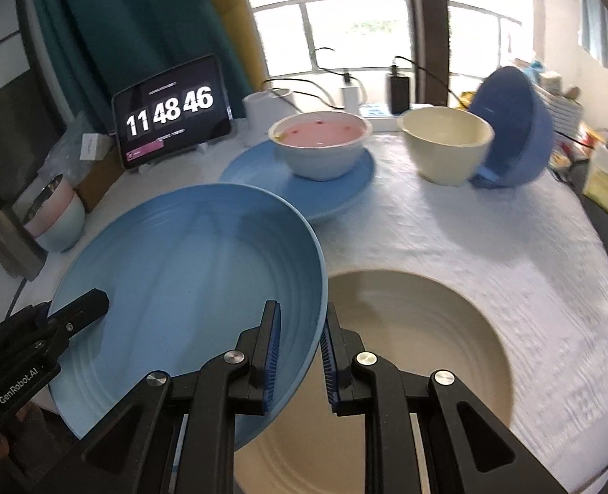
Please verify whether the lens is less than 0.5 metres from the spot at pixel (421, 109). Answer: Yes
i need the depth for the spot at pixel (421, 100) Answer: 47.0 centimetres from the camera.
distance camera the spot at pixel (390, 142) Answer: Around 35.2 centimetres.
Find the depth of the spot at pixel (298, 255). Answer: Roughly 13.5 centimetres.
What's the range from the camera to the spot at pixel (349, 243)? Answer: Its depth is about 24.1 centimetres.
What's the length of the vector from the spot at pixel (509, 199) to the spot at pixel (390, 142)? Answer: roughly 19.4 centimetres
